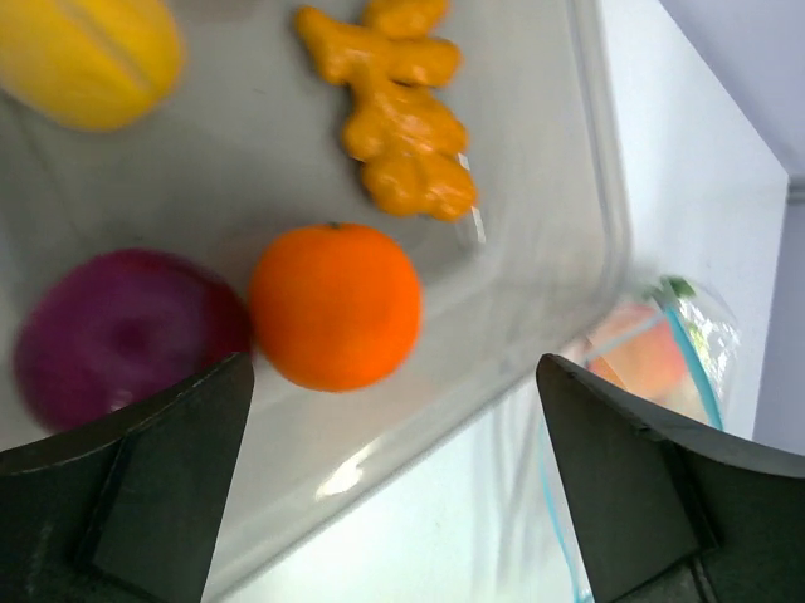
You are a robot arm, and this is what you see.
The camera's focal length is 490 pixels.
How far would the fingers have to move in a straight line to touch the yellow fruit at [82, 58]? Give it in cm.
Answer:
13.4 cm
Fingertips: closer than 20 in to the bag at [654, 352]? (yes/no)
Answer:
yes
